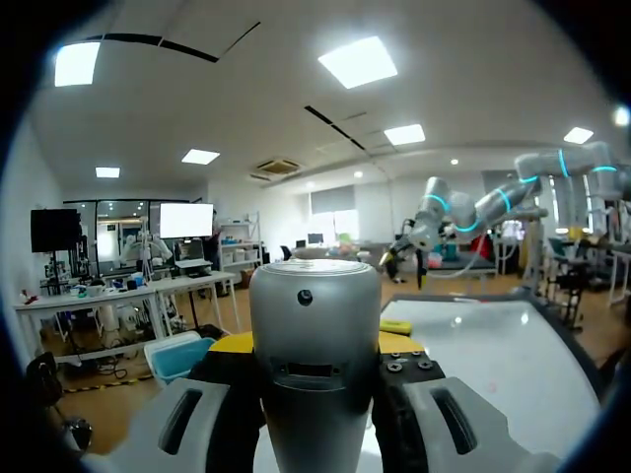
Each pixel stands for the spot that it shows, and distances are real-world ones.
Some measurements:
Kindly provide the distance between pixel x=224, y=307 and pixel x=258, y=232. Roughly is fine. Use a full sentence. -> The distance separating pixel x=224, y=307 and pixel x=258, y=232 is roughly 2.5m.
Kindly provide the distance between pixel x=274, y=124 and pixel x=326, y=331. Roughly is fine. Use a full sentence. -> The distance separating pixel x=274, y=124 and pixel x=326, y=331 is roughly 3.0m.
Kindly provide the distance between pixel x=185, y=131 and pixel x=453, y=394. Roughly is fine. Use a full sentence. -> The distance separating pixel x=185, y=131 and pixel x=453, y=394 is roughly 3.3m.
